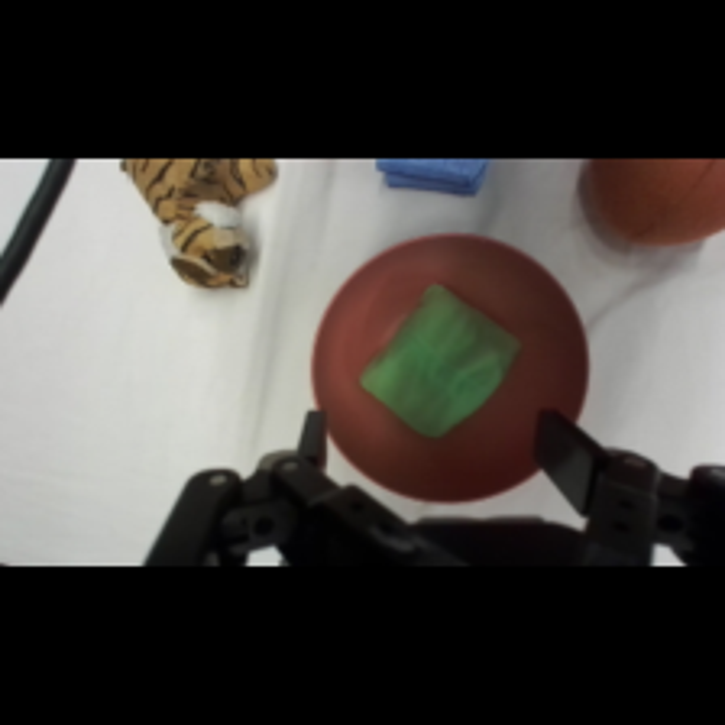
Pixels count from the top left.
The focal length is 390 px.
In this image, the depth of the round red-orange fruit toy at (655, 199) is roughly 23 cm.
The width of the green triangle is 8 cm.
The real-world distance between the pink bowl at (354, 331) and the green triangle at (441, 360) is approximately 7 cm.
In this image, the depth of the pink bowl is roughly 29 cm.
The striped tiger toy at (199, 215) is at a depth of 27 cm.
Taking depth into account, the round red-orange fruit toy at (655, 199) and the striped tiger toy at (199, 215) are 29 cm apart.
